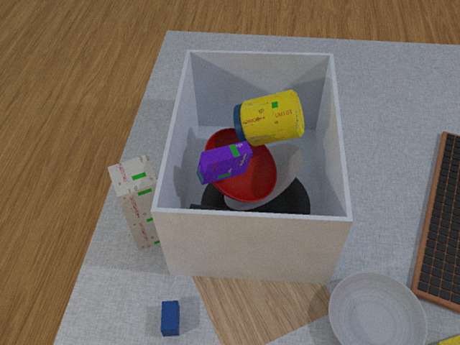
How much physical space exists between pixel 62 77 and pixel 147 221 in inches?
72.56

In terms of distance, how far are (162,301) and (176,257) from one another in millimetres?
79

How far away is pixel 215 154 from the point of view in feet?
2.39

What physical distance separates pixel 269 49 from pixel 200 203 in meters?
0.56

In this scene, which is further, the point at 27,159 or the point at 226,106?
the point at 27,159

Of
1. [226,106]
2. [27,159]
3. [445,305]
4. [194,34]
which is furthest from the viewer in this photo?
[27,159]

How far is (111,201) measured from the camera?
3.053 feet

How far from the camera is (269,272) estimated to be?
78.4cm

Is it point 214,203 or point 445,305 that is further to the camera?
point 214,203

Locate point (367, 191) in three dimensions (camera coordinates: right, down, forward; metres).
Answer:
(0.297, 0.041, 0.930)

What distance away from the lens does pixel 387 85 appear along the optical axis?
1.14 meters

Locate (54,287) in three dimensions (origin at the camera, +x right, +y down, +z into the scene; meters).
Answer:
(-0.654, 0.426, 1.605)

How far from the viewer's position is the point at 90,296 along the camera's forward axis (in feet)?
2.62

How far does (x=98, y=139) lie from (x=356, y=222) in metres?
1.50

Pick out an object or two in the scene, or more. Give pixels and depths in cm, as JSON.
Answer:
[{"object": "bowl", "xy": [376, 311], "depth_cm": 76.4}, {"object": "box", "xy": [223, 162], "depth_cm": 73.4}]

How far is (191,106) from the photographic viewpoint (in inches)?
37.02

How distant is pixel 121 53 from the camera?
247.8 centimetres

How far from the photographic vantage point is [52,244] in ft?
5.64
